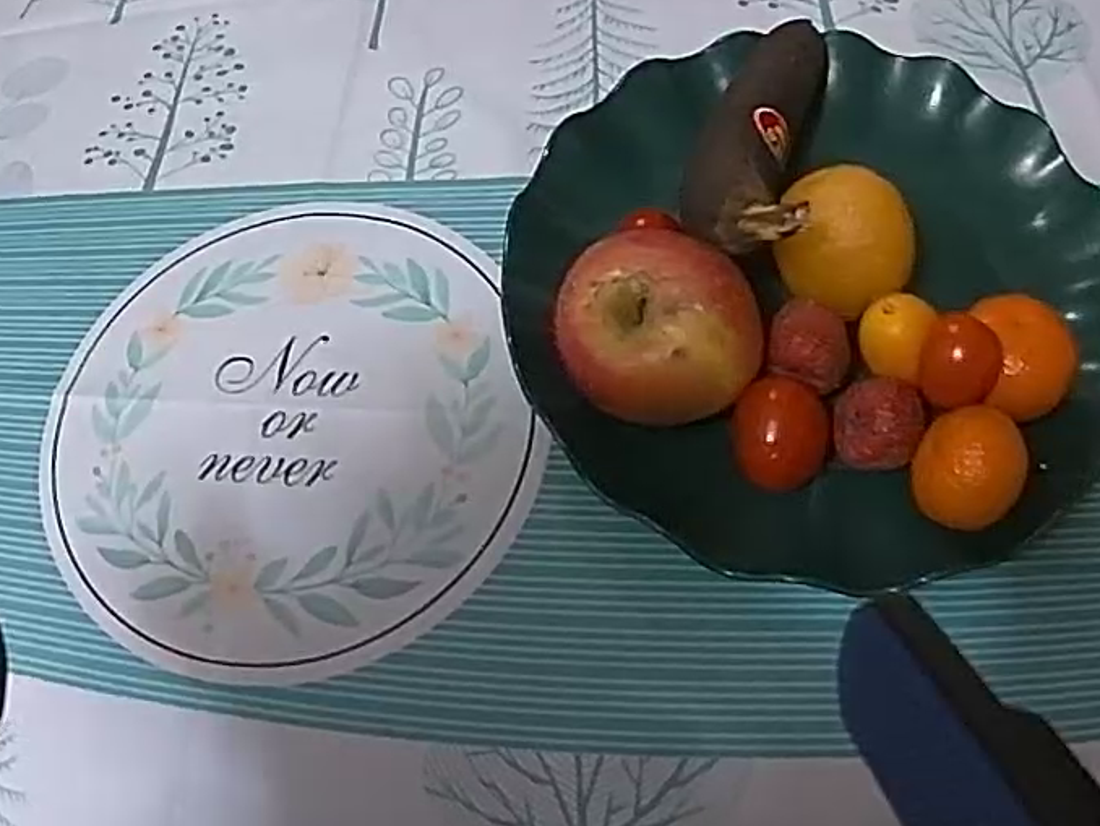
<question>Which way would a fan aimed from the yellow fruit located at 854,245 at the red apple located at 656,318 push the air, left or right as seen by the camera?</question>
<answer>Left</answer>
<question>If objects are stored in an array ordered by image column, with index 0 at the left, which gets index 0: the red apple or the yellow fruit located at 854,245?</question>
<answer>The red apple</answer>
